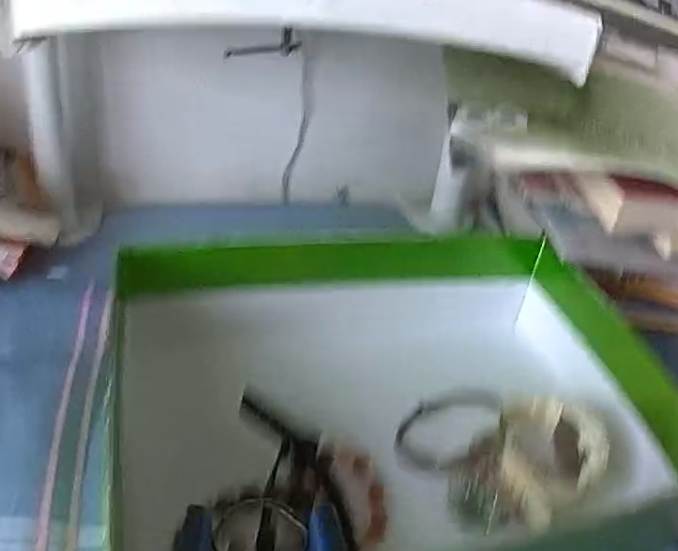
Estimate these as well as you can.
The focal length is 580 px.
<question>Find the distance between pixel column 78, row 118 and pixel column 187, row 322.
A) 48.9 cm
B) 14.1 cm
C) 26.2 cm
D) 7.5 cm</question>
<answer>C</answer>
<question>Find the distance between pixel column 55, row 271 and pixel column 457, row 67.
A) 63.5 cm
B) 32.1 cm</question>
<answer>B</answer>
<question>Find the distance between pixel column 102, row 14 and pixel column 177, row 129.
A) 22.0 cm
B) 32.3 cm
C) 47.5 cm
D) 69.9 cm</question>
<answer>B</answer>
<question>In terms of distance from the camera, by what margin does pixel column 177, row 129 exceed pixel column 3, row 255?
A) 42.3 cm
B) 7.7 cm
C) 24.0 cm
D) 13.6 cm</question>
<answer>D</answer>
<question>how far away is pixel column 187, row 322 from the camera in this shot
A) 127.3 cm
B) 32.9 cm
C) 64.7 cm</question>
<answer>B</answer>
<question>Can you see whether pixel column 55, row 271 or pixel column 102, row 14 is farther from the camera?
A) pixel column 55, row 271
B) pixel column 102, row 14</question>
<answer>A</answer>
